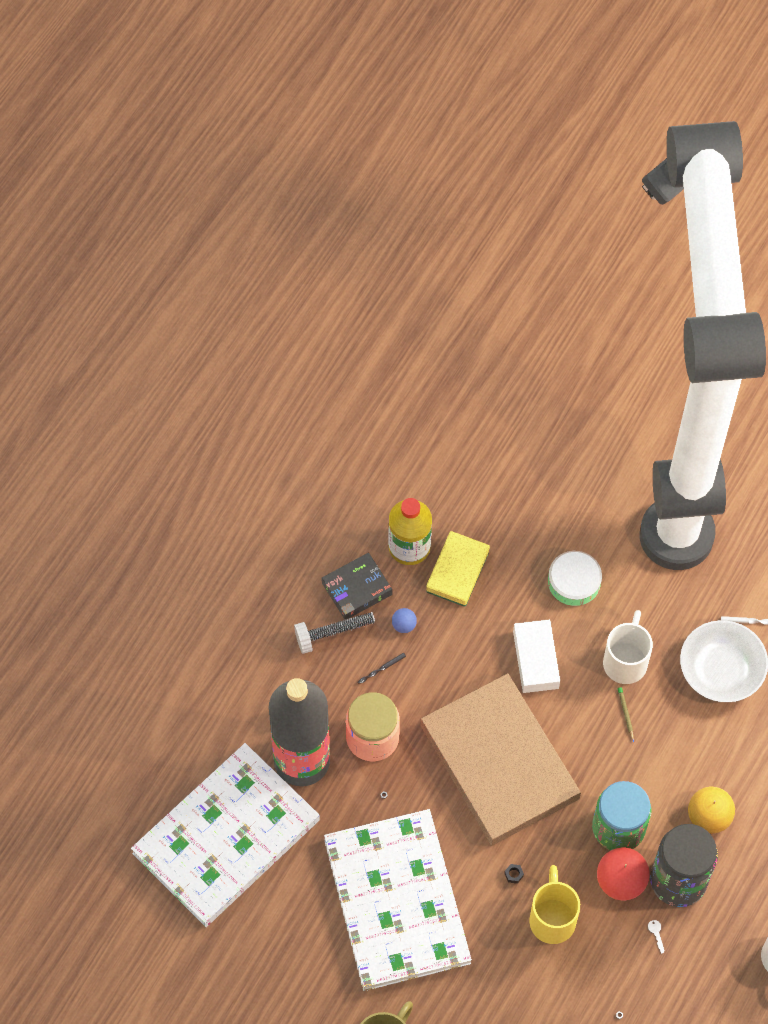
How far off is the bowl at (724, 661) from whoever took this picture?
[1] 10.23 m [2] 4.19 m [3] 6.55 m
2
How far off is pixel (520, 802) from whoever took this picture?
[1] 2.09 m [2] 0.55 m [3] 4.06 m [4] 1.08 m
3
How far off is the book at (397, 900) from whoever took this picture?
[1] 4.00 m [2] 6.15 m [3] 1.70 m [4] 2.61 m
1
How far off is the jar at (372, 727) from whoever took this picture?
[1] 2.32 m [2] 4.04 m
2
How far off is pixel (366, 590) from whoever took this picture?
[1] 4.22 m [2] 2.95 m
1
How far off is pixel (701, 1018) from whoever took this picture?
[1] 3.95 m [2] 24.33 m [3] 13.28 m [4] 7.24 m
1
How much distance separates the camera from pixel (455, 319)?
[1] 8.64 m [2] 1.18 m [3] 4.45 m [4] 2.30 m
3
